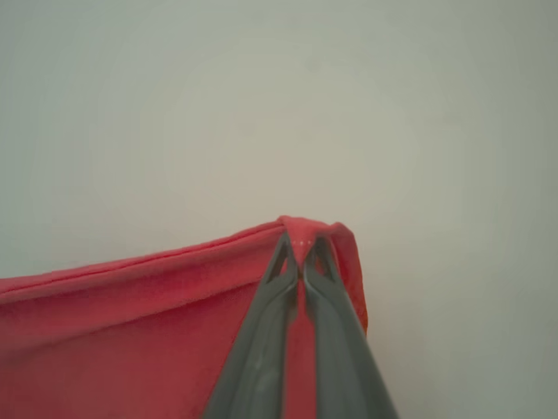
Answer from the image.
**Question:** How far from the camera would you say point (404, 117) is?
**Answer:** Somewhere near 0.260 meters.

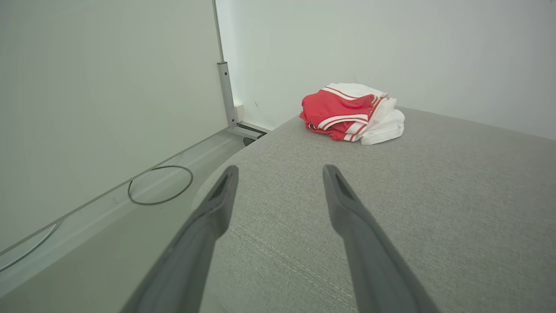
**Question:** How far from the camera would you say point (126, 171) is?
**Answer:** Somewhere near 0.694 meters.

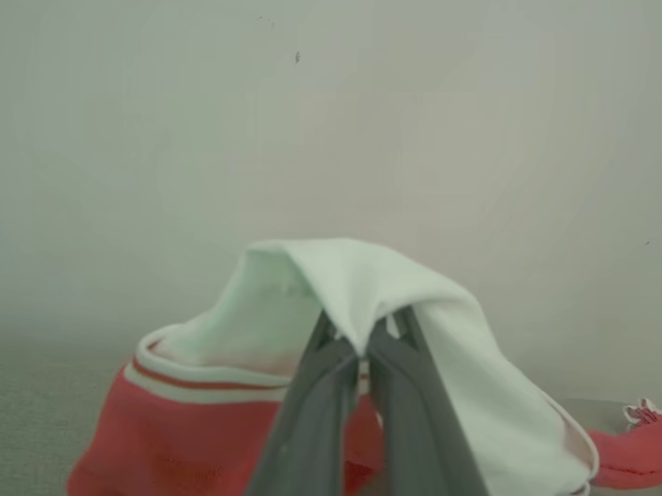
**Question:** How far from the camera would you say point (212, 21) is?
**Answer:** Somewhere near 0.379 meters.

